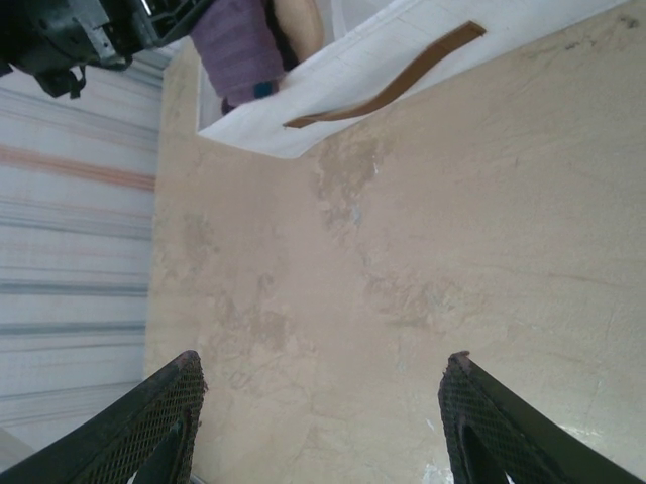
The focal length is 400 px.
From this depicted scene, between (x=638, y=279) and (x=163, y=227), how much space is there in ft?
2.25

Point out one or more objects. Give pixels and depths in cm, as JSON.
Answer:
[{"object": "brown strap handle", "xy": [417, 68], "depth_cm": 26.3}]

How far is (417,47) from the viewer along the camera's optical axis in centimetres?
24.1

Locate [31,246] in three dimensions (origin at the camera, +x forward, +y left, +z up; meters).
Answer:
(0.690, 0.506, -0.012)

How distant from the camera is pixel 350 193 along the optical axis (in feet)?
1.18

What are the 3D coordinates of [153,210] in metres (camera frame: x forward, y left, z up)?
(0.769, 0.323, 0.057)

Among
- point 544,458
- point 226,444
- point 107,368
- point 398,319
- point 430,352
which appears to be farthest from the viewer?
point 107,368

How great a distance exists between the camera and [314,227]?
39.3 centimetres

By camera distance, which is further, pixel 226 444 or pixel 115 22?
pixel 226 444

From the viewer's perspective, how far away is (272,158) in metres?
0.47

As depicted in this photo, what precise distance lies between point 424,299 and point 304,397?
0.17 meters

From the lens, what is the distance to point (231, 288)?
50.4cm

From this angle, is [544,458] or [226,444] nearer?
[544,458]

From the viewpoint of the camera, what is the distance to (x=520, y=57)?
254 mm

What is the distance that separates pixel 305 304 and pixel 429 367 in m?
0.15

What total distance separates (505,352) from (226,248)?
375 millimetres

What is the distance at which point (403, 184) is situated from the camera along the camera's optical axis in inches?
12.42

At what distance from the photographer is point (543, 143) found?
9.38 inches
